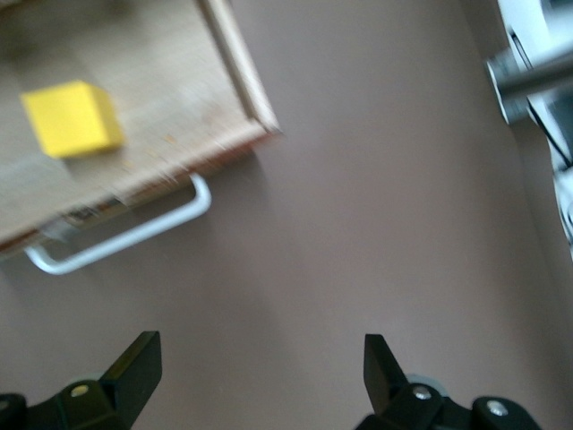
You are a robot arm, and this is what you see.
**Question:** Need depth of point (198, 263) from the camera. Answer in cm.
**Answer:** 47.4 cm

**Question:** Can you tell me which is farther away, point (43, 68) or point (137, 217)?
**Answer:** point (137, 217)

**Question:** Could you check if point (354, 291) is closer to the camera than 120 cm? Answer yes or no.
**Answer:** yes

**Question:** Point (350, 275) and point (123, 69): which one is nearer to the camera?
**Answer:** point (123, 69)

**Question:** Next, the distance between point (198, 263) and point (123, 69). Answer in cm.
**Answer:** 25.6 cm

